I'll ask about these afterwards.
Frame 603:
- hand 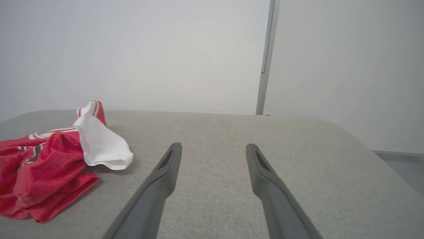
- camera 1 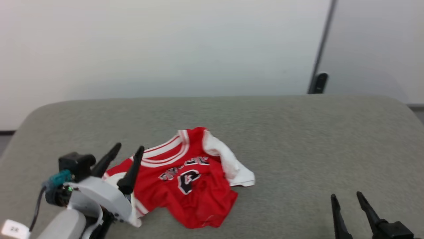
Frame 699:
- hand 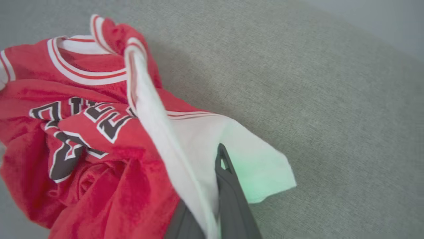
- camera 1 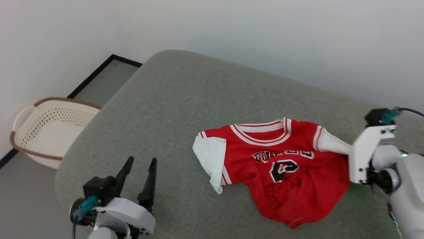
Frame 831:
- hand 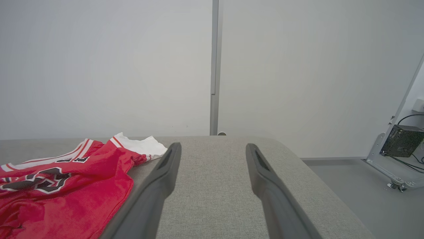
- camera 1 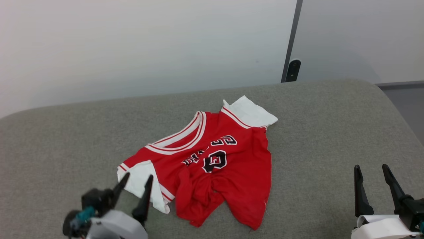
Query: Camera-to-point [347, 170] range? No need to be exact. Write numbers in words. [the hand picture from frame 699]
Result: Sixteen centimetres
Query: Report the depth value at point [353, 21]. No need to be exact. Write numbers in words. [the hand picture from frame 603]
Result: Fifty-three centimetres
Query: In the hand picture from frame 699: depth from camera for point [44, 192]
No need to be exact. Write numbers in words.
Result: Fifteen centimetres
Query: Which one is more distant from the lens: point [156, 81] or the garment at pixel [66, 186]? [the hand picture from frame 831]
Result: Point [156, 81]
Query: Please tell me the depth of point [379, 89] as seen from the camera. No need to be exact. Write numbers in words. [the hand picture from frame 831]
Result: Seventy-four centimetres
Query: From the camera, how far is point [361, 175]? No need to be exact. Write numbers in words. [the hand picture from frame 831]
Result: Ninety-four centimetres
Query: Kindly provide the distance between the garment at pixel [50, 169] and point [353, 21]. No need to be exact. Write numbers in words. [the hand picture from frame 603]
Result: Eighty-six centimetres
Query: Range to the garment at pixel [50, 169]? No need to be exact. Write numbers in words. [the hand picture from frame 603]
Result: Twenty centimetres
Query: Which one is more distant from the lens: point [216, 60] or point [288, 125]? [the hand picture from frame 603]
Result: Point [216, 60]
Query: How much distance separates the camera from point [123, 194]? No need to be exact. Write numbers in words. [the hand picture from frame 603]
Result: Twenty-four centimetres
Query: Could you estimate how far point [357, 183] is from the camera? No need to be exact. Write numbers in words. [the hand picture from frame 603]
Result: Twenty-six centimetres
